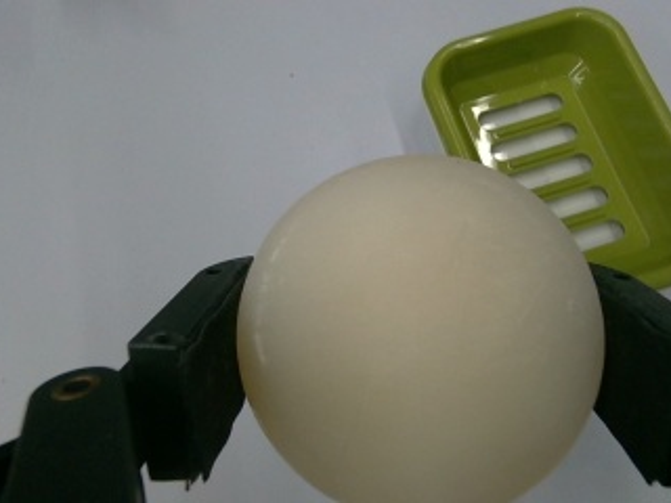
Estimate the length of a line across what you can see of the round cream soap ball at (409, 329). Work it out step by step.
True size ≈ 6.4 cm
Edge pixels: (240, 329), (602, 329)
Apparent size = 602 − 240 = 362 px
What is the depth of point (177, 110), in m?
0.249
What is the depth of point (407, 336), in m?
0.073
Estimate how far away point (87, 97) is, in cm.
25.5
